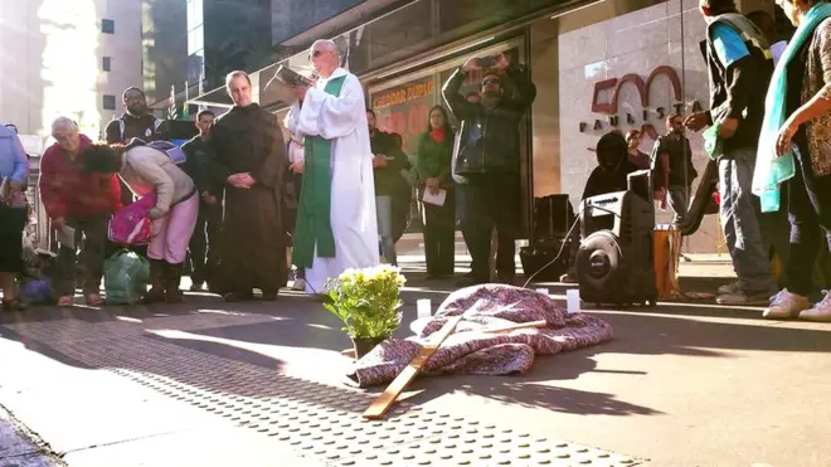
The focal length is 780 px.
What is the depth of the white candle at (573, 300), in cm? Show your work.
Edges: (572, 288), (574, 313)
True size ≈ 13.7 cm
Apparent size = √((574 − 572)² + (313 − 288)²) = 25 px
Depth = focal length × true size ÷ apparent size = 780 × 13.7 ÷ 25 = 427.4 cm
